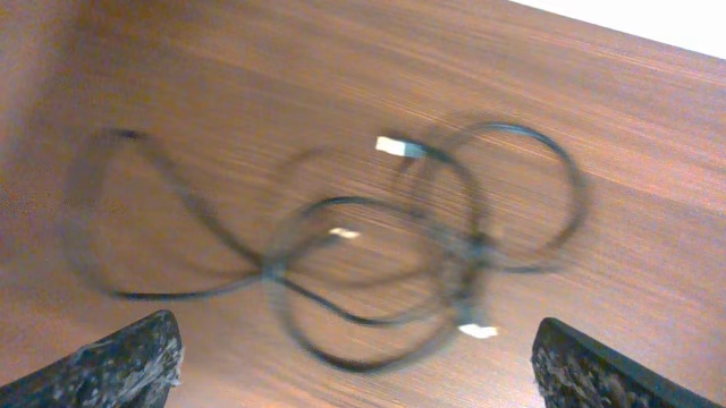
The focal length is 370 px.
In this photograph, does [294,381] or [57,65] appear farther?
[57,65]

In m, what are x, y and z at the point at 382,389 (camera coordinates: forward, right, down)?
(0.320, 0.016, 0.161)

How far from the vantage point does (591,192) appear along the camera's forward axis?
33.9cm

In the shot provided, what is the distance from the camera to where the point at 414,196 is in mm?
343

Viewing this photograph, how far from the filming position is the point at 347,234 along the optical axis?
1.113 feet

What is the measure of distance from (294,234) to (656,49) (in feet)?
1.29

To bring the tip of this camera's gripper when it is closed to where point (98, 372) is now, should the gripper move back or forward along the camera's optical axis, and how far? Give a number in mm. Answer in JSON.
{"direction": "back", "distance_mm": 31}

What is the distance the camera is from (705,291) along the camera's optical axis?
324 millimetres

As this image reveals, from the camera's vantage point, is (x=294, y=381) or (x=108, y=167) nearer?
(x=294, y=381)

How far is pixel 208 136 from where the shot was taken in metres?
0.36

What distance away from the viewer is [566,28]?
1.185ft

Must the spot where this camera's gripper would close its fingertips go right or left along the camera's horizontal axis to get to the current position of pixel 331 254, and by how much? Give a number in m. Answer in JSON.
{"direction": "left", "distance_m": 0.028}

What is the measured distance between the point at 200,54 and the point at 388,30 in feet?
0.62

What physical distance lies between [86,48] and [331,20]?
0.825 ft

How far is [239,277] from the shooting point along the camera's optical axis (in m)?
0.34

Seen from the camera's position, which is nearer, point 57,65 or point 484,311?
point 484,311

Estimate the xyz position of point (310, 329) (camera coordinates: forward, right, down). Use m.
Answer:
(0.329, -0.048, 0.111)

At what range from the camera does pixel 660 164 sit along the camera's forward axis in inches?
13.41

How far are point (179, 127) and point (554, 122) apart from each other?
361mm

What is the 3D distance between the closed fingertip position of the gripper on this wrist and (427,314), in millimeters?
248

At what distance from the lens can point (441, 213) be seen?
0.34 metres

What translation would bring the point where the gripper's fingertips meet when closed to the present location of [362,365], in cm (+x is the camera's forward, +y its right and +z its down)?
(22.8, 0.0, 10.8)

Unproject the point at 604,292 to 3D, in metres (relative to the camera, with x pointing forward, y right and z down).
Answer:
(0.327, 0.215, 0.079)

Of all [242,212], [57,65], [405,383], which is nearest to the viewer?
[405,383]

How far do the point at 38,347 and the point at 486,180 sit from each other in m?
0.44

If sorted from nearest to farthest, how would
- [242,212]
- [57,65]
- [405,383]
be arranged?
[405,383] < [242,212] < [57,65]

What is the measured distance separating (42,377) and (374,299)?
0.28 m
